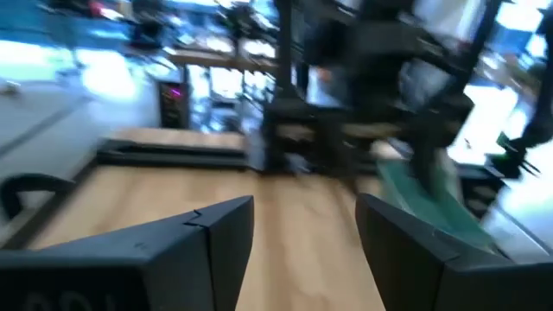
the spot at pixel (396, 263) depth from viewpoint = 76 mm
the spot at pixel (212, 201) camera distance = 505 mm
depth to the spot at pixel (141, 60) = 3390 mm
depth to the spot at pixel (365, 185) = 607 mm
